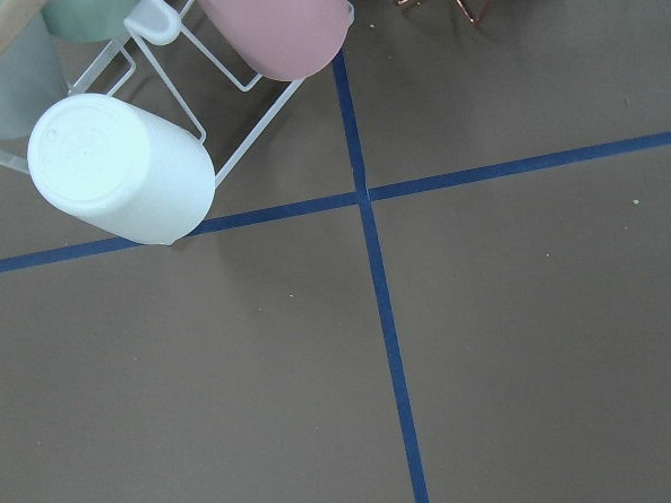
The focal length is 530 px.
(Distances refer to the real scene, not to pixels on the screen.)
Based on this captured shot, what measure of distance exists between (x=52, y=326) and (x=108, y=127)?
8.91 inches

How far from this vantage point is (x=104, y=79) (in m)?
0.409

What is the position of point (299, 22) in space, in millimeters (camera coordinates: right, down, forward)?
(-20, -126, 291)

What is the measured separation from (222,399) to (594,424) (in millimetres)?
275

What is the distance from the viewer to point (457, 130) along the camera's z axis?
39.6cm

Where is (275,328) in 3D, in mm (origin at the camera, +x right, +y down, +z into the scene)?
(-45, 58, 395)

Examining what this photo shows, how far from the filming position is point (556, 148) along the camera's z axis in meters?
0.392

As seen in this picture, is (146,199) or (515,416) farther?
(515,416)

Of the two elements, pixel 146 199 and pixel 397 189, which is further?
pixel 397 189

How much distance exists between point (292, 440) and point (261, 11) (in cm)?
29.0

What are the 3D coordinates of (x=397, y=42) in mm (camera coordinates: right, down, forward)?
(47, -159, 401)

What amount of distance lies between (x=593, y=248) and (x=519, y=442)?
0.503 feet

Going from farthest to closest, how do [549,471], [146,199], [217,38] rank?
[217,38]
[549,471]
[146,199]

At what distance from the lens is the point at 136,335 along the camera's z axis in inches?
15.75

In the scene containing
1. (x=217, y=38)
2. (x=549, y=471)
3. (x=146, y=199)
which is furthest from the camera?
(x=217, y=38)

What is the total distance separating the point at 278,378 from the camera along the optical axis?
1.291 ft

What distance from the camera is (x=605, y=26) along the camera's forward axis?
39.4 centimetres

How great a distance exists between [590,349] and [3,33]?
40.3 cm

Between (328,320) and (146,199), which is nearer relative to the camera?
(146,199)

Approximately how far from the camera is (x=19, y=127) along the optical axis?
1.026 feet

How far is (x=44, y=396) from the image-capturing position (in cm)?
40.1

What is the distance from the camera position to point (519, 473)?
1.253ft

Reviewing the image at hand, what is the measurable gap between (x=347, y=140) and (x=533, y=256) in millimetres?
163
